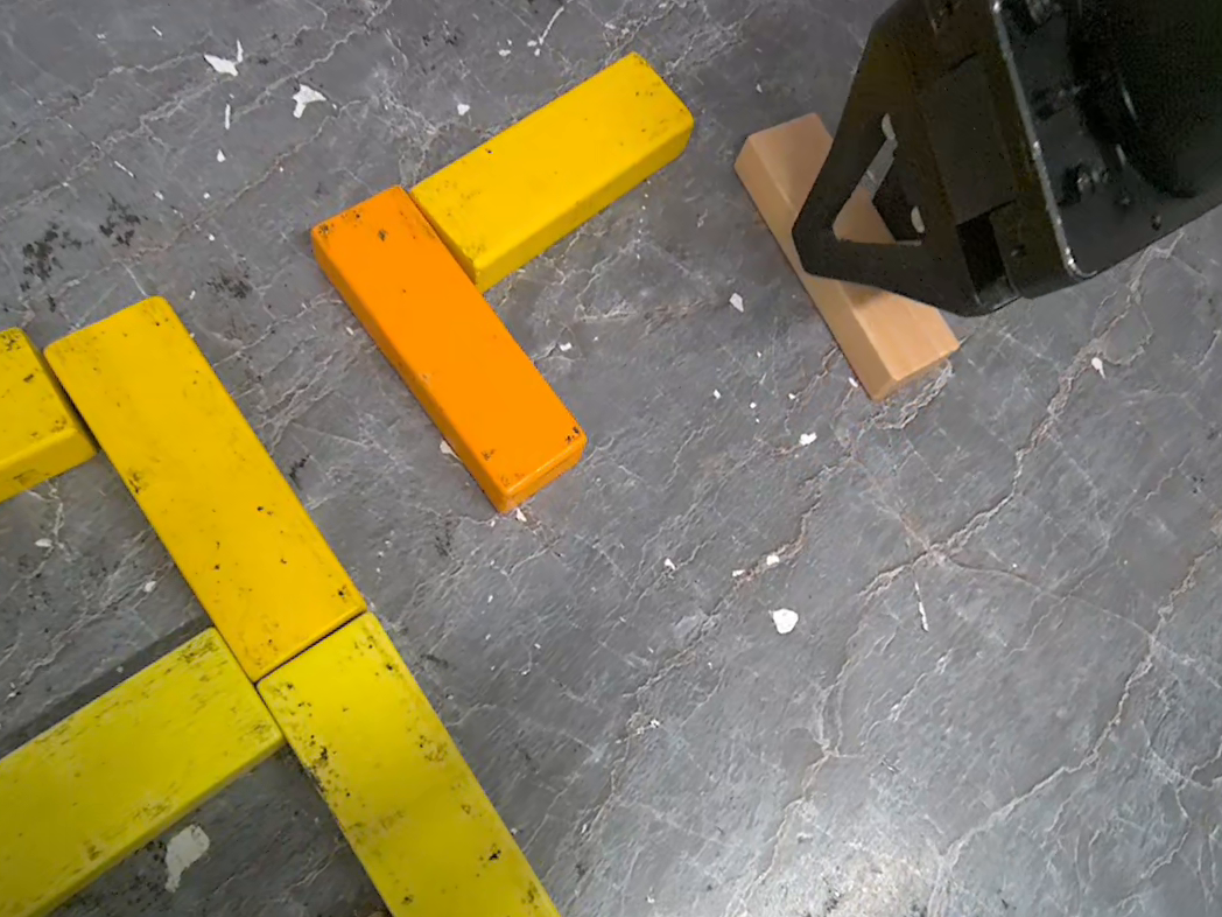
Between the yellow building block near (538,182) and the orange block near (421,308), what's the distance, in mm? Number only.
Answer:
52
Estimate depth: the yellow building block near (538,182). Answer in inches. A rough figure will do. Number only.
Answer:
9
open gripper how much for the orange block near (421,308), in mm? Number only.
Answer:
30
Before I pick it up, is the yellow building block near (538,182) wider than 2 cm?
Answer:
Yes.
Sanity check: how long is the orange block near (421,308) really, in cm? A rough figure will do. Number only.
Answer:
9
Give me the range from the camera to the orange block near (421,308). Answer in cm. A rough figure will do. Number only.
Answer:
21
